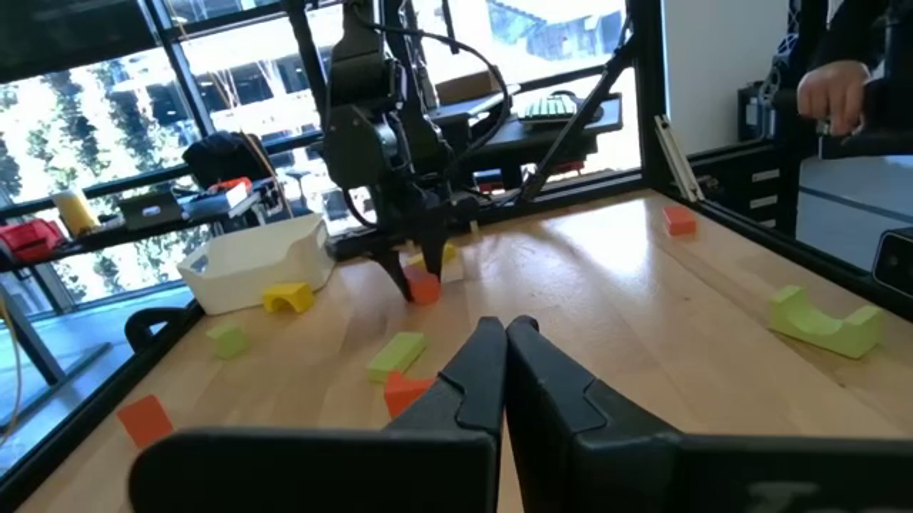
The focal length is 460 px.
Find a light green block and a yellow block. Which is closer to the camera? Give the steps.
Light green block: pixel (848, 337), depth ~ 32.2 cm
Yellow block: pixel (293, 294), depth ~ 60.8 cm
Comparison: 32.2 < 60.8
Answer: light green block
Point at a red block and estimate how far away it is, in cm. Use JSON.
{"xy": [144, 418], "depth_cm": 41.2}
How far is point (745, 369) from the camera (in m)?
0.330
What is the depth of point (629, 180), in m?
0.792
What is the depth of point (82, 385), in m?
2.620
